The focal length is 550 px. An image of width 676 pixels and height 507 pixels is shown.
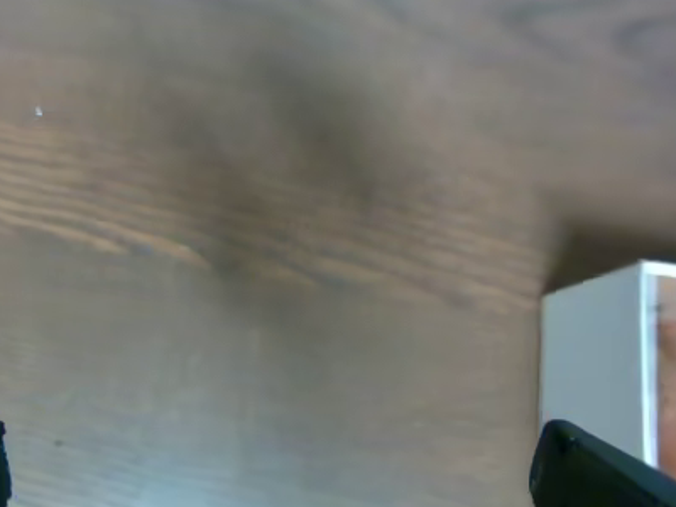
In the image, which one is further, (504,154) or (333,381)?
(504,154)

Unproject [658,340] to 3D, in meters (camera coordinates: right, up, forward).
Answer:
(0.177, -0.049, 0.332)

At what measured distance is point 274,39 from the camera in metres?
0.427

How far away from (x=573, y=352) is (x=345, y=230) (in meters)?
0.163

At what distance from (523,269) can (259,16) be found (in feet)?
0.914

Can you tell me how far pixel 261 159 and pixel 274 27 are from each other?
11.5cm

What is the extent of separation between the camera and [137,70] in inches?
15.70

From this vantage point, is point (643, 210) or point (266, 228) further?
point (643, 210)

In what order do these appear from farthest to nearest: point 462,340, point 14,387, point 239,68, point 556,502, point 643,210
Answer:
point 643,210 → point 239,68 → point 462,340 → point 14,387 → point 556,502

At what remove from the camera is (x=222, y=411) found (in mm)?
345

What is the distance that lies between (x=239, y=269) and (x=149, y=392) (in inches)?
3.95

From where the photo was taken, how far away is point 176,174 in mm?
382

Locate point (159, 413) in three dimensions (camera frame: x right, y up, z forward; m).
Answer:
(-0.114, -0.102, 0.337)

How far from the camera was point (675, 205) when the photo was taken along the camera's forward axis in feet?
1.482

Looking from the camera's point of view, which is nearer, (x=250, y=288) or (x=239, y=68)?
(x=250, y=288)

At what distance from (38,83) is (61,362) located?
0.208 meters

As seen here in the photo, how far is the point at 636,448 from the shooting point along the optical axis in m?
0.290

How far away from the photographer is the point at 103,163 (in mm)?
374

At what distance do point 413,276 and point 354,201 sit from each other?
67mm

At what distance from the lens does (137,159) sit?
1.246 ft

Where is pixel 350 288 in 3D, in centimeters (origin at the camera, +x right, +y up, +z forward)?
(0.7, -2.4, 38.4)

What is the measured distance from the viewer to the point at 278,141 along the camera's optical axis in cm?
40.4

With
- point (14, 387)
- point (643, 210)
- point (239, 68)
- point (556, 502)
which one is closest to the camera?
point (556, 502)
